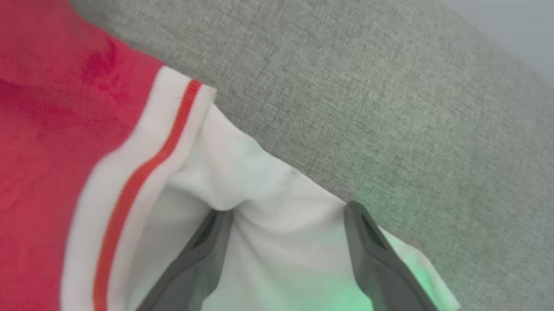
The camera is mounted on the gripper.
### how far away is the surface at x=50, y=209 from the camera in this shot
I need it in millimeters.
83 mm

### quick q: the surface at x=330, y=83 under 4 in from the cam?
No

